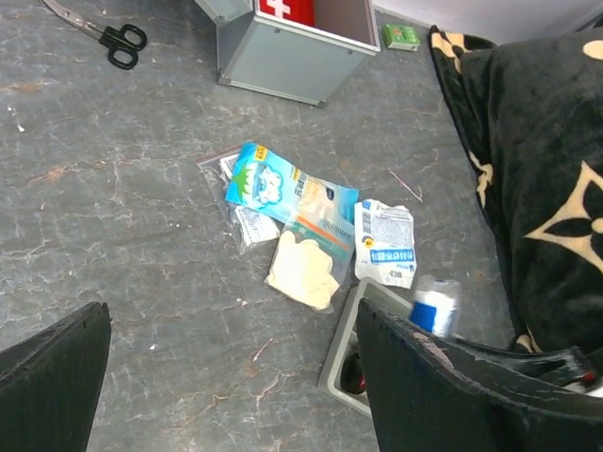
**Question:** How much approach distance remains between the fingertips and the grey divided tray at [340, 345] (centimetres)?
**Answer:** 15.6 centimetres

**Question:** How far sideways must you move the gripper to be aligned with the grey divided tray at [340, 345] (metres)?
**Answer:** Right 0.114 metres

